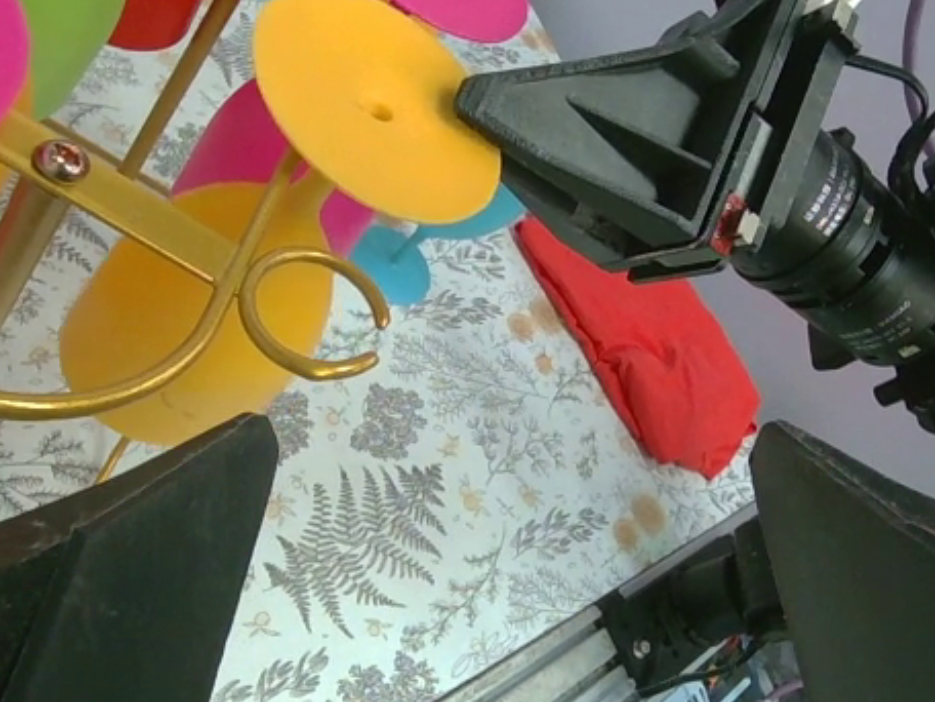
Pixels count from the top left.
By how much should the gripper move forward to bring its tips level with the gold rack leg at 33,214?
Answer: Looks like 4.4 cm.
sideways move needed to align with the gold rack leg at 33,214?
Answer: Estimate: 9.8 cm to the left.
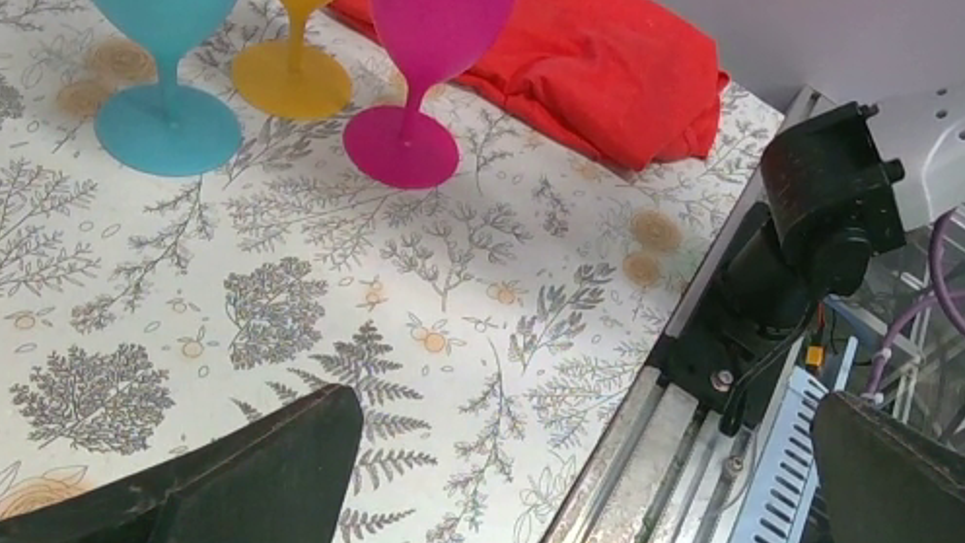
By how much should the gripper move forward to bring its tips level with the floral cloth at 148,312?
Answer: Looks like 16.0 cm.
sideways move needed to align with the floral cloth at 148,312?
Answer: Estimate: 22.0 cm to the left.
